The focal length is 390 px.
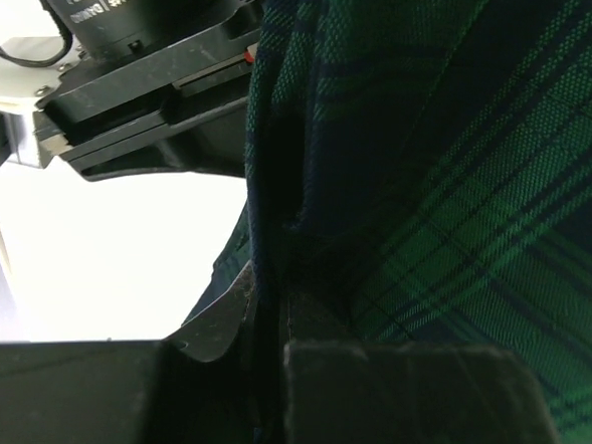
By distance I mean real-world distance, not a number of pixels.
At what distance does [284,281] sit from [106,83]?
86 millimetres

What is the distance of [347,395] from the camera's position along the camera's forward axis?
31 millimetres

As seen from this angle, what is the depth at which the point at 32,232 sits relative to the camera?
1.501ft

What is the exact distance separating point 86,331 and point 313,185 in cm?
46.1

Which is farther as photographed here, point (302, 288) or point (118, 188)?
point (118, 188)

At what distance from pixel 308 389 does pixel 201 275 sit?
0.29 metres

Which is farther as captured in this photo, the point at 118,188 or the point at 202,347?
the point at 118,188

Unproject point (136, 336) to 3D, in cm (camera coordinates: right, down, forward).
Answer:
(-16.4, 11.7, 39.8)

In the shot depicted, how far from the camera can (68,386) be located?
31 millimetres

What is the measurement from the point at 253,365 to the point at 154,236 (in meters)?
0.26

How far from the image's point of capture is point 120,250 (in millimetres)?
361

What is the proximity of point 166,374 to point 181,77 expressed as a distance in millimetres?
106

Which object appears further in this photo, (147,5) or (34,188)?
(34,188)

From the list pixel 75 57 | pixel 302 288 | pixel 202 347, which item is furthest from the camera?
pixel 75 57

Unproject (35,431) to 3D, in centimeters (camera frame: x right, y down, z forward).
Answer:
(-2.0, 1.6, 2.9)

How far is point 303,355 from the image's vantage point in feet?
0.11

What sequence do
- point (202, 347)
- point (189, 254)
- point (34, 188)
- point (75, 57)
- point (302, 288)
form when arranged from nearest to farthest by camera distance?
point (202, 347)
point (302, 288)
point (75, 57)
point (189, 254)
point (34, 188)

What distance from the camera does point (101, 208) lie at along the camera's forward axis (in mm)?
357

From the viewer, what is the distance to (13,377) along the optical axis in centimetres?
3.2

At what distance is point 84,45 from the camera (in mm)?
128

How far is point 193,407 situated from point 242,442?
0.03m

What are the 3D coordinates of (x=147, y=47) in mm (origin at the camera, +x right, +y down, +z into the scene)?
(-47, -55, 123)

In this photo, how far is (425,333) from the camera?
12.9 centimetres
